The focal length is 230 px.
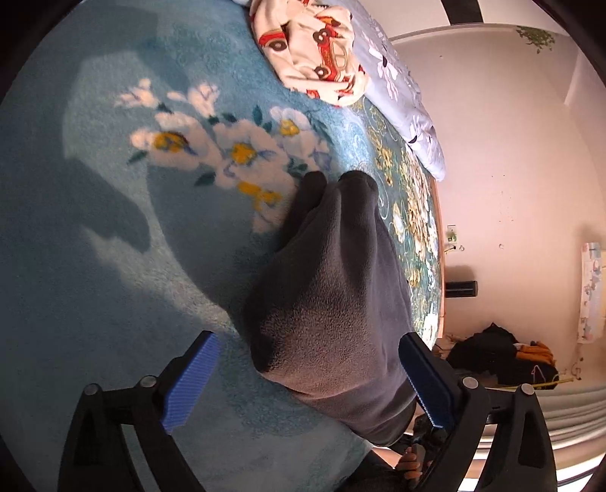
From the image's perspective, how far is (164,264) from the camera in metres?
0.12

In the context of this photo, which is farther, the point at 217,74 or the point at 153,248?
the point at 217,74

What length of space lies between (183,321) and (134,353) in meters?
0.04

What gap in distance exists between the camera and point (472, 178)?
5.270 ft

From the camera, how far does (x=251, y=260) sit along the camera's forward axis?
0.568 ft

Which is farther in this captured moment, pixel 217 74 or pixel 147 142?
pixel 217 74

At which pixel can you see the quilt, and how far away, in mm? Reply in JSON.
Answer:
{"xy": [402, 95], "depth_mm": 480}

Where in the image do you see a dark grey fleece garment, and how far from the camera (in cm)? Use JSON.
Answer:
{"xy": [333, 303], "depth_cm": 12.8}

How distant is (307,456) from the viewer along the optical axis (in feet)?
0.69

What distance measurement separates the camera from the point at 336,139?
0.28 meters

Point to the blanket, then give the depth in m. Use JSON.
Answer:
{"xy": [114, 265], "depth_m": 0.097}

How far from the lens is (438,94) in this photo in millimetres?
1618

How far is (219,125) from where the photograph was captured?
0.487 feet

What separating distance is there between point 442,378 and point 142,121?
0.691 ft

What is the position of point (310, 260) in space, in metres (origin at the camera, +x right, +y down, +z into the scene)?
(0.002, -0.004, 0.133)

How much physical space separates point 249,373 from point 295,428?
96 mm

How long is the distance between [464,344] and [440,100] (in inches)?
91.50

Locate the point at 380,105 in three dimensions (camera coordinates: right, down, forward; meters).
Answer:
(0.163, -0.354, 0.407)

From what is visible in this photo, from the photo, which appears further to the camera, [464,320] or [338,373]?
[464,320]

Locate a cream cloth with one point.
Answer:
(311, 49)

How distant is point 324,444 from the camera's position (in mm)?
234
